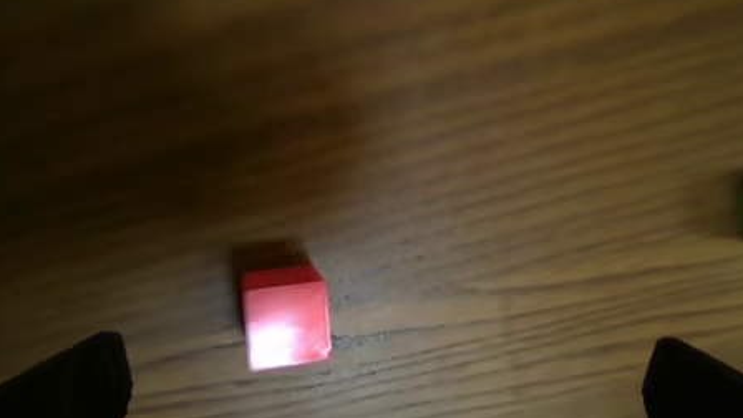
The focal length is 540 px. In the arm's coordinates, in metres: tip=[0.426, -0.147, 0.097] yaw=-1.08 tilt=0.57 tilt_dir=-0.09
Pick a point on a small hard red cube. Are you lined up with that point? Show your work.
Small hard red cube: pixel (286, 292)
Going straight down, the gripper lands at: (315, 282)
Gap right in the picture ~ -0.009 m
Gap up in the picture ~ -0.003 m
Picture right, in the arm's axes = (cos(yaw), sin(yaw)) = (cos(-1.08), sin(-1.08)) = (0.471, -0.882)
Picture up, in the arm's axes = (-sin(yaw), cos(yaw)) = (0.882, 0.471)
Move = gap right * picture right + gap up * picture up = -0.009 * (0.471, -0.882) + (-0.003) * (0.882, 0.471) = (-0.007, 0.007) m
Target = tip + move = (0.426, -0.147) + (-0.007, 0.007) = (0.419, -0.140) m
Distance to move = sqrt((-0.007)**2 + 0.007**2) = 0.010 m
Lined up (within 0.02 m)? 0.010 < 0.02, so yes
